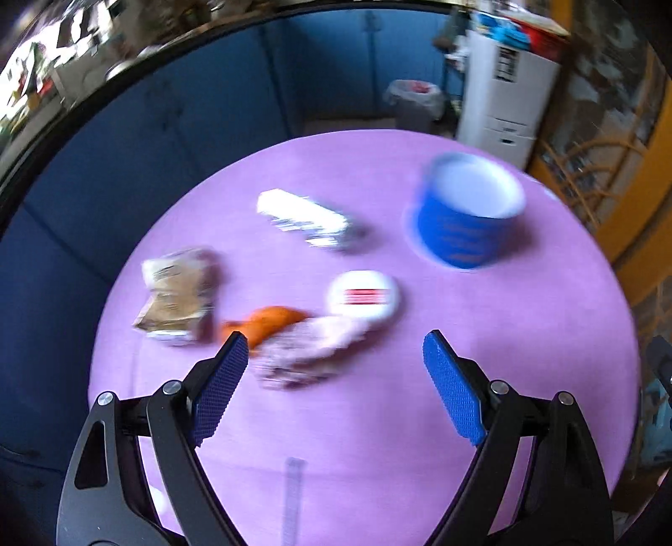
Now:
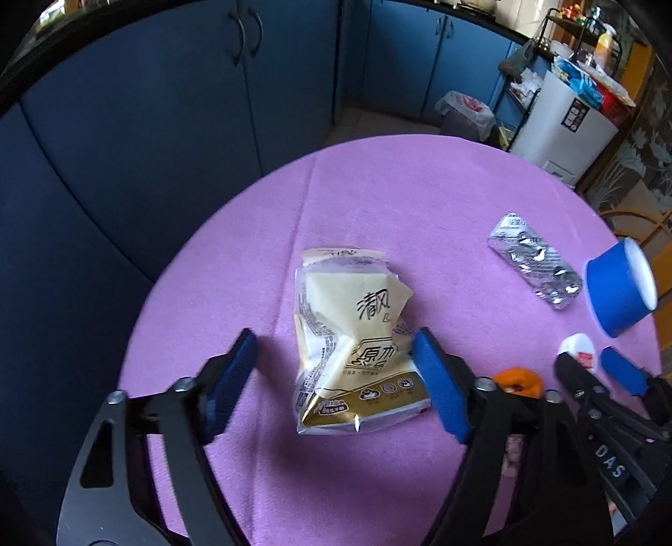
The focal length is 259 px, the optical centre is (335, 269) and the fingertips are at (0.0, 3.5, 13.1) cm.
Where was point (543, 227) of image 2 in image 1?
[354, 186]
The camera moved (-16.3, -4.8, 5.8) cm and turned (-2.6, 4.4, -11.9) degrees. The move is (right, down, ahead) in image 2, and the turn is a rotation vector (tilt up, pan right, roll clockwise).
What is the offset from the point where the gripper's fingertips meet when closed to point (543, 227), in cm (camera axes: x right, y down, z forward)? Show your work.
In image 1: (354, 186)
Lens distortion: too large to triangulate
Depth: about 16.9 cm
Right of the camera: about 18.1 cm
Down from the camera: about -3.6 cm
From the fingertips = (right, down, depth) - fingertips = (18.1, -3.6, 16.9) - (0.0, 3.5, 13.1) = (18.1, -7.1, 3.8) cm
Between the fingers? no
